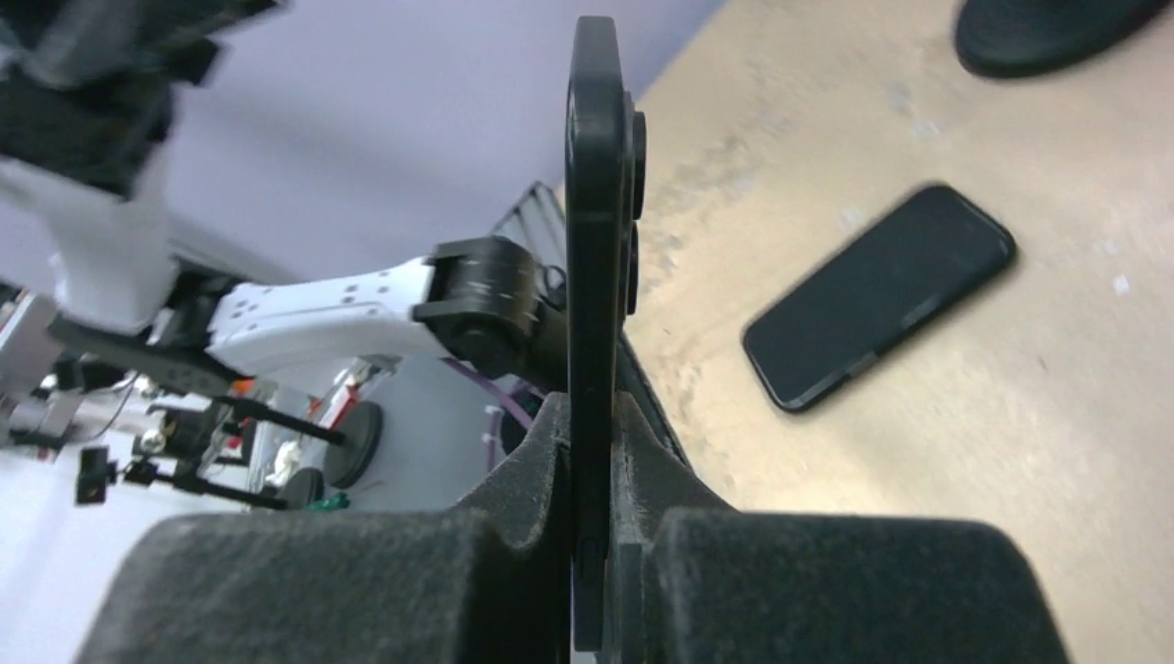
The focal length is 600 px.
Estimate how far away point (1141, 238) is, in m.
0.271
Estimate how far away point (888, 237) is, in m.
0.350
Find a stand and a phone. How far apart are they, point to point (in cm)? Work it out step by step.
Stand: pixel (1021, 38), depth: about 33.9 cm
Phone: pixel (931, 252), depth: about 32.7 cm
Gap across the image: about 13.8 cm
Depth gap = 33.9 - 32.7 = 1.2 cm
Distance = sqrt(gap across the image^2 + depth gap^2) = sqrt(13.8^2 + 1.2^2) = 13.9 cm
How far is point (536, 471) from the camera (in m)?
0.093
